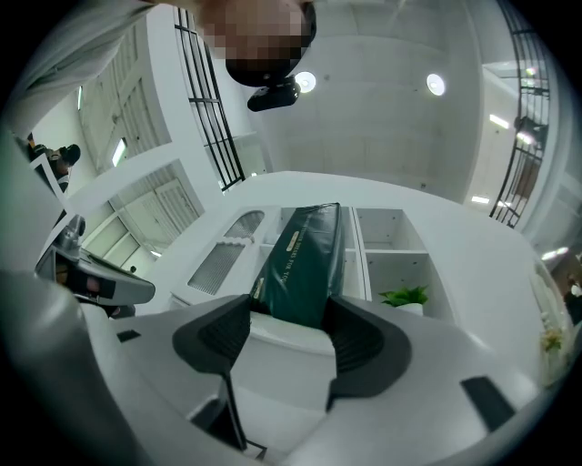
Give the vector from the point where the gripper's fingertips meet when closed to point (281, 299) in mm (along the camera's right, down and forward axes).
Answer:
(0, -5, -17)

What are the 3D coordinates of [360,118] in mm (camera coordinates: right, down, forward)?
(1725, -2807, 2627)

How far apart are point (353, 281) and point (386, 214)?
1.390 feet

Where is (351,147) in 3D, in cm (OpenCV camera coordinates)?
(162.6, -225.8, 319.8)

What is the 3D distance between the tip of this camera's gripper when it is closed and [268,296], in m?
0.018

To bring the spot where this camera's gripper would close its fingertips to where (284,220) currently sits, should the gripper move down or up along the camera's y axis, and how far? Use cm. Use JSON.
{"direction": "up", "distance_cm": 11.8}

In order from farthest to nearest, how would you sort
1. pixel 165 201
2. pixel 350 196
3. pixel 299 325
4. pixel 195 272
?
pixel 165 201, pixel 350 196, pixel 195 272, pixel 299 325

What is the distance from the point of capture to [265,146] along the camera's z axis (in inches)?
133.83

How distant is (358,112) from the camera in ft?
8.320

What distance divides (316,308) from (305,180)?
1.963 metres

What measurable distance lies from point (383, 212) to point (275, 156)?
391.0 cm

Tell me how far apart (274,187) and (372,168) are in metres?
3.143

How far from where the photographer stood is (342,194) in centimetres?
135.9

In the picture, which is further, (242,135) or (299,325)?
(242,135)

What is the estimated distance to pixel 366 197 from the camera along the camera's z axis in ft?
4.072

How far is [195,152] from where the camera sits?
1458 millimetres

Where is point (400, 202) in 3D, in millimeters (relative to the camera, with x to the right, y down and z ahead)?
(1032, -273, 1081)

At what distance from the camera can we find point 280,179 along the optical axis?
213.5cm

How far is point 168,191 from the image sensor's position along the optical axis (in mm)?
1945

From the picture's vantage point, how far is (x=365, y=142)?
9.774ft

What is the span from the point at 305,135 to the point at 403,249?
12.744ft

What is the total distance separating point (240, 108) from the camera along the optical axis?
2.701 m

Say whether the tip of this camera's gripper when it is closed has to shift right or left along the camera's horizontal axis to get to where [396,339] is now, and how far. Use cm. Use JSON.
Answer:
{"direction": "right", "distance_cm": 4.8}

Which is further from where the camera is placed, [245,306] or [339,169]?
[339,169]

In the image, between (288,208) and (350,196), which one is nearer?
(288,208)

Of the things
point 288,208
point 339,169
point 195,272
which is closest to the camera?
point 195,272

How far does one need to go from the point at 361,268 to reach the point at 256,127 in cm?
413.1
